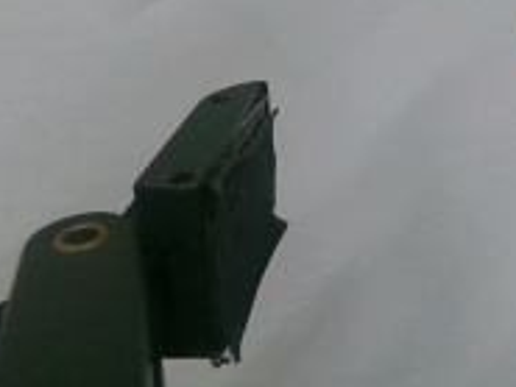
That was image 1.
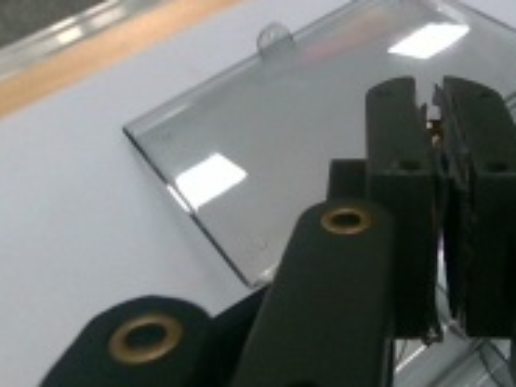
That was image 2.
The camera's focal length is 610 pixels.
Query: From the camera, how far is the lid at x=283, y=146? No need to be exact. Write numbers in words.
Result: Eleven inches
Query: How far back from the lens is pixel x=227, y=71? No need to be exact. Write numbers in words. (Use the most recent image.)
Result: Thirteen inches
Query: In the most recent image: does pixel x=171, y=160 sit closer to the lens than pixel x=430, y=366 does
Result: No
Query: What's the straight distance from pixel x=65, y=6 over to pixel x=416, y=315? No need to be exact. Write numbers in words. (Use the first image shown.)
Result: Six inches
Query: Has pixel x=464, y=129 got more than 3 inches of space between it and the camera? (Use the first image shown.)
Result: Yes
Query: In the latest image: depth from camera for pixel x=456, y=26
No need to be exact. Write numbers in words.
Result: Twelve inches
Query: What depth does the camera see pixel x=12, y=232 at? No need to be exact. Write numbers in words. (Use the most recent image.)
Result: Twelve inches
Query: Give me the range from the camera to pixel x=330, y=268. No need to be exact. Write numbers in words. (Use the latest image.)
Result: Three inches
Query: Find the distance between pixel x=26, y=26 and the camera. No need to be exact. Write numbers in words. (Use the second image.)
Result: Forty-nine inches
